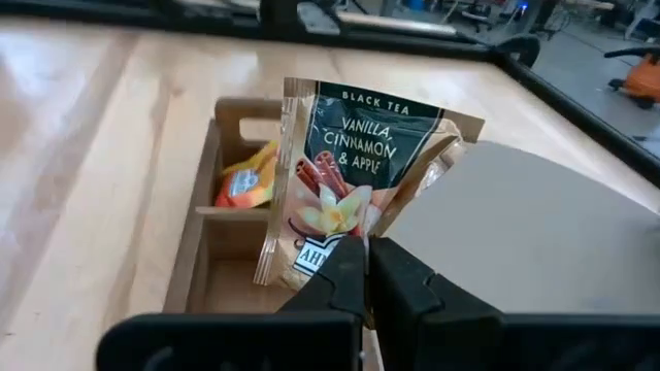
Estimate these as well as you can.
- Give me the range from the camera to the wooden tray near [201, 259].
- ~16.4cm.
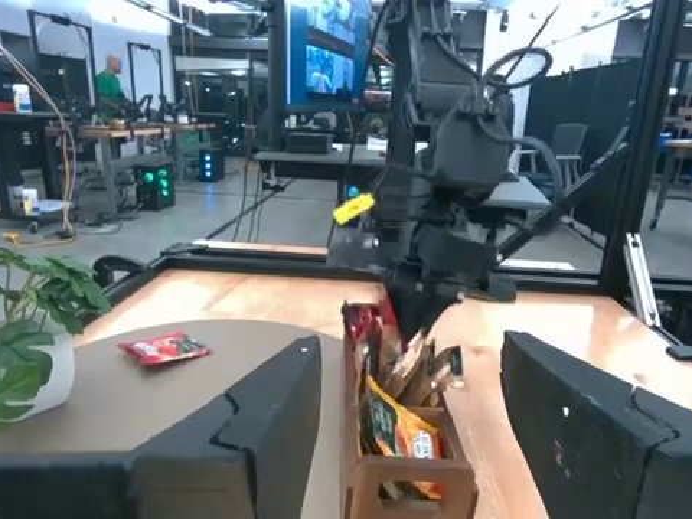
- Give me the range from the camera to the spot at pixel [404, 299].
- ~42.8cm.
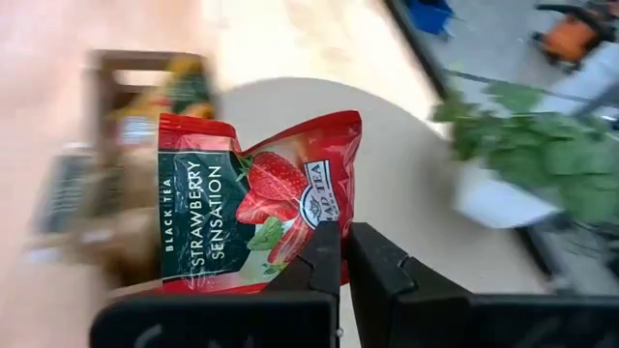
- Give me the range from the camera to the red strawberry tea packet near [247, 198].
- ~10.7cm.
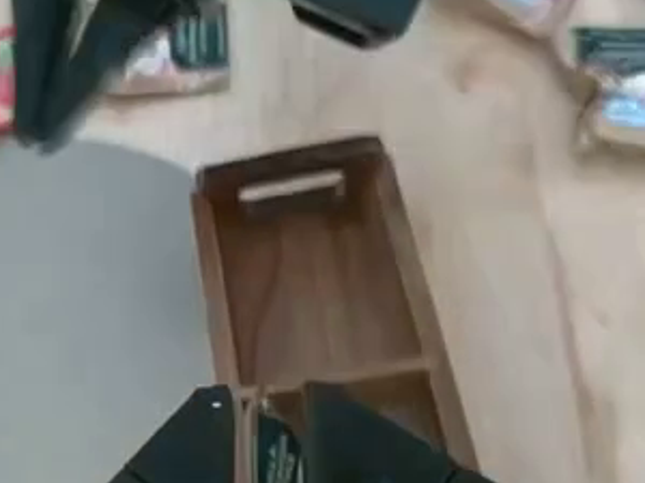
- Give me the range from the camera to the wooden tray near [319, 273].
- ~30.5cm.
